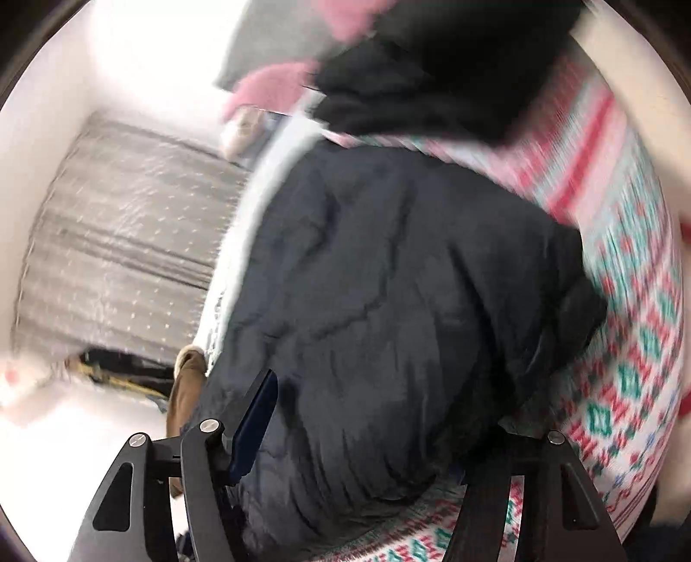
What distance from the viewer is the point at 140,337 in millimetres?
1877

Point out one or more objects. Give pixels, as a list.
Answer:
- jacket (389, 260)

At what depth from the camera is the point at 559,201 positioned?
0.09m

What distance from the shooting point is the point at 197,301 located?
219.5 centimetres

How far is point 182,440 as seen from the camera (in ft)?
0.20

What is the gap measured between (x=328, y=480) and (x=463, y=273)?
73 mm

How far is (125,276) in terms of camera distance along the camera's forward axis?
1.79 meters

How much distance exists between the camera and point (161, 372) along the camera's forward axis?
2135 millimetres

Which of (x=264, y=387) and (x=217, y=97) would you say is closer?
(x=264, y=387)

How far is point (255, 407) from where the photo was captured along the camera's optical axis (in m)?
0.08

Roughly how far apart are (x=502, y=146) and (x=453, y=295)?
0.433 ft

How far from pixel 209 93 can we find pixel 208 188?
963 mm

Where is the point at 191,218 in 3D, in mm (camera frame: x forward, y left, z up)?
(2119, 1430, 782)

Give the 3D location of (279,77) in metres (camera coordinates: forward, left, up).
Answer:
(1.012, 0.342, 1.201)

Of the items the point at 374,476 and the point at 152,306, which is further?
the point at 152,306

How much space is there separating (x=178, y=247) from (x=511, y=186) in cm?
256.8

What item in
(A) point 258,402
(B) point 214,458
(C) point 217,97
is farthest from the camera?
(C) point 217,97

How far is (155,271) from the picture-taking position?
1955 millimetres
